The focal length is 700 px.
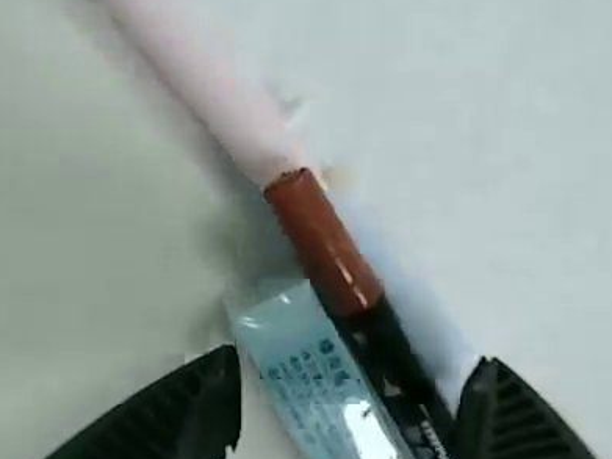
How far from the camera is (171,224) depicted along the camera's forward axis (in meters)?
0.14

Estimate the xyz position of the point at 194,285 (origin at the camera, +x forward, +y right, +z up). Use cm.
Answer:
(14.8, -2.3, -1.2)

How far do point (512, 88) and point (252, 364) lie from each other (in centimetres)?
8.5

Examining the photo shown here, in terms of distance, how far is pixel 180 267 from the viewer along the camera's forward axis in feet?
0.48

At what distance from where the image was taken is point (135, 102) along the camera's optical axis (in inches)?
5.56

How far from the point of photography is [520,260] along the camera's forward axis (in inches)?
6.56

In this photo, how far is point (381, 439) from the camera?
144mm

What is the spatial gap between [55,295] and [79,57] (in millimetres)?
47

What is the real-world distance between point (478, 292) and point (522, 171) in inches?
1.15

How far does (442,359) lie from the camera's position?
16.4 cm

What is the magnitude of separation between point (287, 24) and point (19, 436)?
0.10 metres

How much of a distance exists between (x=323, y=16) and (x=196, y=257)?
0.187ft

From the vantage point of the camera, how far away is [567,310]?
17.1 centimetres

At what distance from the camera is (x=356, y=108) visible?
153 millimetres

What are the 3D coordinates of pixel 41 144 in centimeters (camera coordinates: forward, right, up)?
(13.7, -5.2, 1.7)

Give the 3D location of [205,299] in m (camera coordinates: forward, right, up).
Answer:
(0.148, -0.021, -0.015)

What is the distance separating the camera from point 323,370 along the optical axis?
0.14 m

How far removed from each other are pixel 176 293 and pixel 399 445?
0.06 metres
